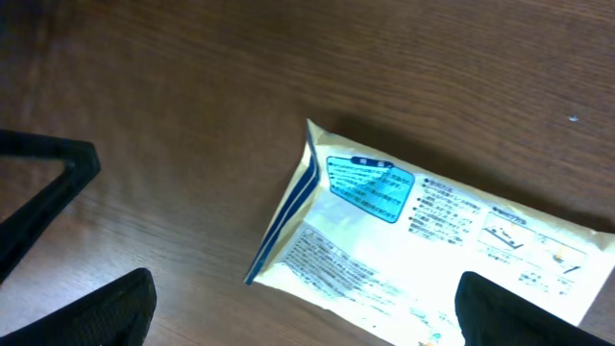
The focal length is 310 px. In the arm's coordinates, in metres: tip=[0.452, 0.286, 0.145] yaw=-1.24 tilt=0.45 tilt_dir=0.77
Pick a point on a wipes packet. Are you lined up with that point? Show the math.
Wipes packet: pixel (382, 229)
Where the gripper would land: (341, 220)
Offset right in the picture: about 0.027 m
Offset up in the picture: about -0.004 m
Picture right, in the arm's axes = (cos(yaw), sin(yaw)) = (cos(-1.24), sin(-1.24)) = (0.325, -0.946)
Picture up, in the arm's axes = (-sin(yaw), cos(yaw)) = (0.946, 0.325)
Move = offset right * picture right + offset up * picture up = 0.027 * (0.325, -0.946) + (-0.004) * (0.946, 0.325) = (0.005, -0.027) m
Target = tip + move = (0.452, 0.286) + (0.005, -0.027) = (0.457, 0.259) m
Length of the move = sqrt(0.005^2 + (-0.027)^2) = 0.027 m
Lined up (within 0.02 m)? 0.027 >= 0.02, so no
